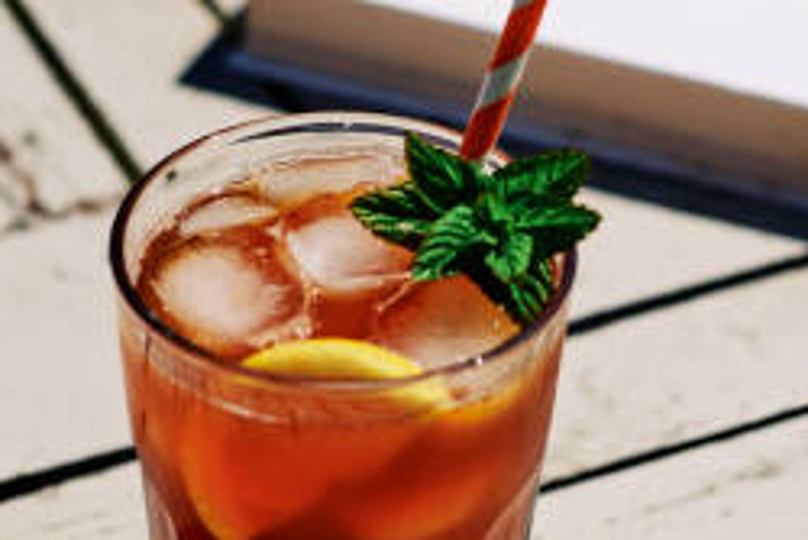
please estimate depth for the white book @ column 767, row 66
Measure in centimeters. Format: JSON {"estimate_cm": 68.6}
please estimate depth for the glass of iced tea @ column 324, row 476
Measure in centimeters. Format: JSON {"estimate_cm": 50.6}
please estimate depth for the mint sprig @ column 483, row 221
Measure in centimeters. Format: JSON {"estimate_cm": 51.5}
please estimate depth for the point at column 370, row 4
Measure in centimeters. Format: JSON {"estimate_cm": 69.0}
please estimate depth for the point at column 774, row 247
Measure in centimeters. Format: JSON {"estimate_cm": 68.6}
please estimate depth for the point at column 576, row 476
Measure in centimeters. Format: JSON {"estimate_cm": 62.9}
